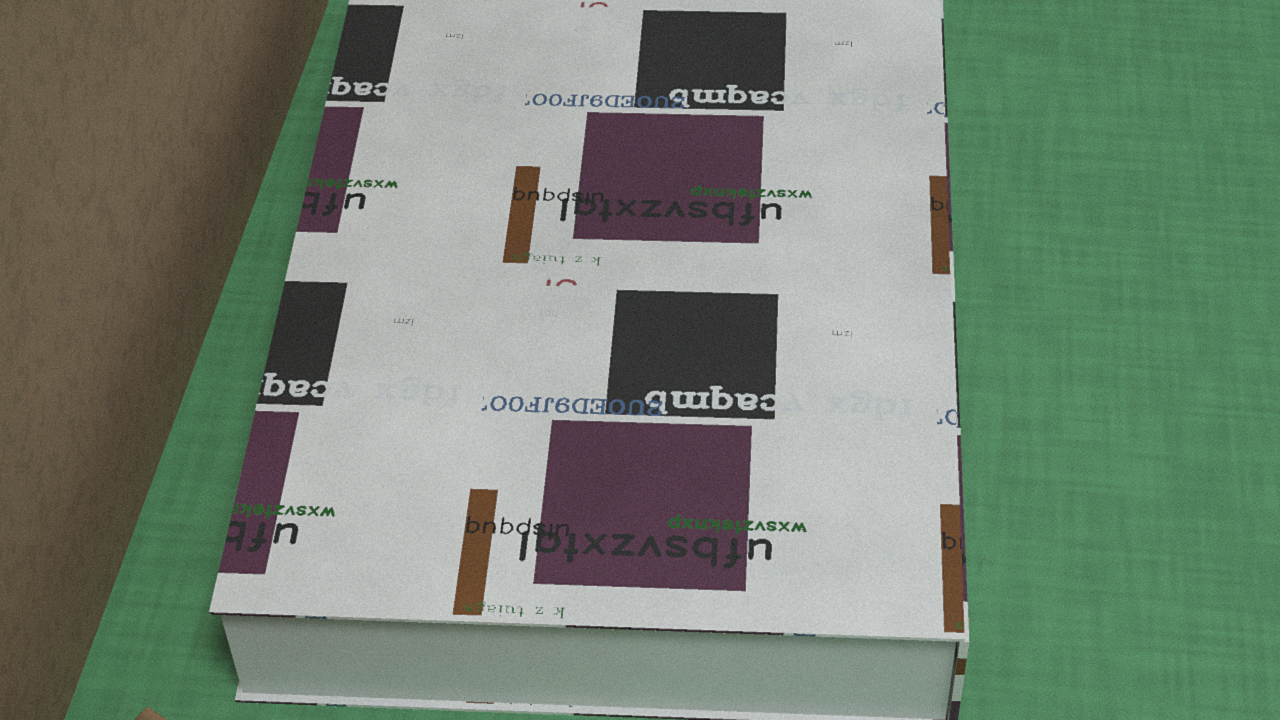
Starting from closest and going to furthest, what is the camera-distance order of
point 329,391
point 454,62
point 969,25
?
point 329,391, point 454,62, point 969,25

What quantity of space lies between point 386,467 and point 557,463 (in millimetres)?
39

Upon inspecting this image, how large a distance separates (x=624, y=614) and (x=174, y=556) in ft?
0.408

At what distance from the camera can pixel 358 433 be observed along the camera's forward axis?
1.720 ft

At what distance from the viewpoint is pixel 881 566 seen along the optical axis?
495mm

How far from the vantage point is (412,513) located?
0.508 meters

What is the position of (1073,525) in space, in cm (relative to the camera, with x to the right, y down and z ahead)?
(10.5, 4.0, 54.6)

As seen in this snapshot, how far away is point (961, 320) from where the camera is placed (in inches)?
23.28

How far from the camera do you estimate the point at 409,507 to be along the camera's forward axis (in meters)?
0.509

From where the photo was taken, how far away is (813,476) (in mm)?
512

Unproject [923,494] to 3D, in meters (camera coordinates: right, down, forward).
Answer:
(0.064, 0.030, 0.508)

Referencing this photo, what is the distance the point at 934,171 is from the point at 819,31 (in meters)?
0.062

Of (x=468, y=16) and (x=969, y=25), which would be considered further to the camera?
(x=969, y=25)

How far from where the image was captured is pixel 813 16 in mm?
619

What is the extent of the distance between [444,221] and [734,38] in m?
0.101

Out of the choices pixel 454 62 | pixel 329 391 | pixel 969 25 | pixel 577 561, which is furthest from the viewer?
pixel 969 25

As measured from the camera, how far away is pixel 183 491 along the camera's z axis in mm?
560

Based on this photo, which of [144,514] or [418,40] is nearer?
[144,514]

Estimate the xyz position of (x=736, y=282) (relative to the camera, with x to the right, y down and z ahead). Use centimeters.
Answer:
(2.4, -1.9, 55.3)

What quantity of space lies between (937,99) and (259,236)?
0.616 ft

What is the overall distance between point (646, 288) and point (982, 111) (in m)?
0.143

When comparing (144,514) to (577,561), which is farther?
(144,514)

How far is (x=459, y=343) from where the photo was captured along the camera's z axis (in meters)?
0.542
